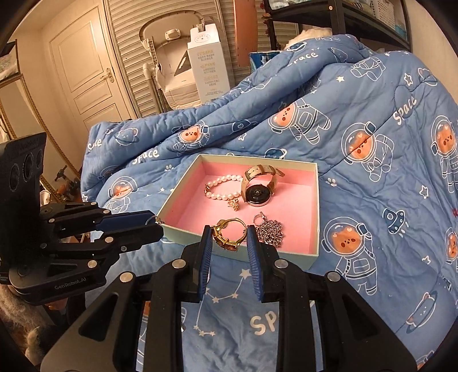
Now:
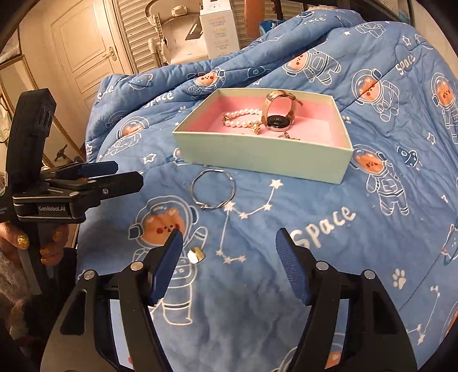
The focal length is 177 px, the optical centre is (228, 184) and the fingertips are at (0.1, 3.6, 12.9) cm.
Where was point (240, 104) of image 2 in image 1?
[222, 170]
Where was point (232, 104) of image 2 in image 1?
[215, 168]
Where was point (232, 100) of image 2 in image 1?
[214, 165]
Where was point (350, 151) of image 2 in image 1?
[314, 257]
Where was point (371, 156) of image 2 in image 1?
[350, 231]
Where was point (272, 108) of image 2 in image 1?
[252, 180]
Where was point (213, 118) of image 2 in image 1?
[195, 188]
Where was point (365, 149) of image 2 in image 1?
[345, 222]
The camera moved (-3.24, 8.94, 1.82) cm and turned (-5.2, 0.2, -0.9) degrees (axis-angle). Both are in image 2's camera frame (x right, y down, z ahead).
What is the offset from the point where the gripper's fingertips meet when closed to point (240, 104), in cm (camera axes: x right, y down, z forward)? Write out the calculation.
Match in image 1: (222, 170)
Lens distortion: too large to triangulate
Depth by eye ~ 29.4 cm
Right of the camera ~ 2.0 cm
Down from the camera ~ -14.4 cm
Offset = (right, down, depth) - fingertips = (2.0, -14.4, 29.4) - (0.1, 3.6, 12.9) = (1.9, -18.0, 16.5) cm
Between the fingers? no
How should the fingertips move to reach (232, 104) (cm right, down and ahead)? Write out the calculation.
Match in image 1: (215, 168)
Lens distortion: too large to triangulate
Depth by eye ~ 29.7 cm
Right of the camera ~ 0.8 cm
Down from the camera ~ -14.7 cm
Offset = (right, down, depth) - fingertips = (0.8, -14.7, 29.7) - (0.1, 3.6, 12.9) = (0.7, -18.3, 16.8) cm
Between the fingers? no
